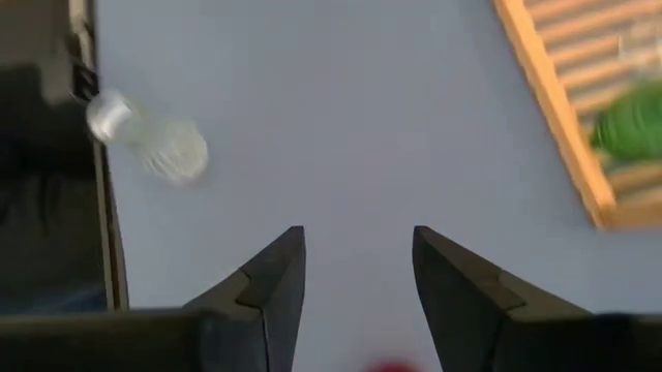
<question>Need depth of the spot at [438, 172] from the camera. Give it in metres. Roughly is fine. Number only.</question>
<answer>0.33</answer>
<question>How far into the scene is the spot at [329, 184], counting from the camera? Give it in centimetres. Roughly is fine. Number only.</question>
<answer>33</answer>
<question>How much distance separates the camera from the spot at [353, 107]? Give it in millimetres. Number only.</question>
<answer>342</answer>
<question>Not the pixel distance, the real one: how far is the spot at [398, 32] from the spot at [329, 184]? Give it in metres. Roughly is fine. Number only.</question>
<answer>0.18</answer>
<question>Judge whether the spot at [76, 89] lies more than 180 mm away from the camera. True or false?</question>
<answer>True</answer>
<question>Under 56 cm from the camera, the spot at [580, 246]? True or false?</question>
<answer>True</answer>
